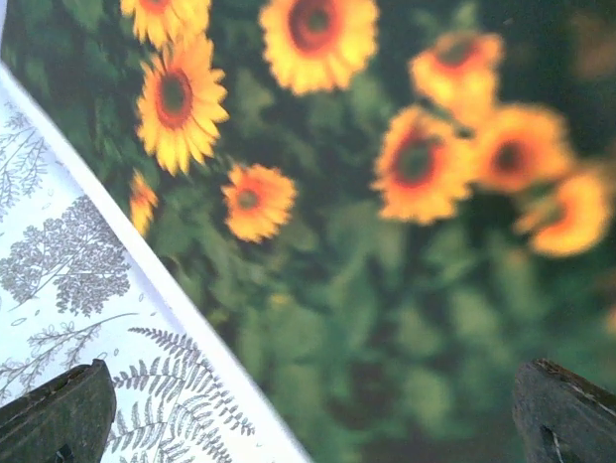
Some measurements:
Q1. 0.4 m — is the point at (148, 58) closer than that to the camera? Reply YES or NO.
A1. YES

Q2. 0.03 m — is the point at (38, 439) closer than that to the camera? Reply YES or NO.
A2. NO

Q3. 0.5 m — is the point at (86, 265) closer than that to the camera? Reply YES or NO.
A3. YES

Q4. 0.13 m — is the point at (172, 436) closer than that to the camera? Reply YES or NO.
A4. NO

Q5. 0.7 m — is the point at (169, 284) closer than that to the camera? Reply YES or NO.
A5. YES

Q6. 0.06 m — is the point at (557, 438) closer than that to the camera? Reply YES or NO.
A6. NO

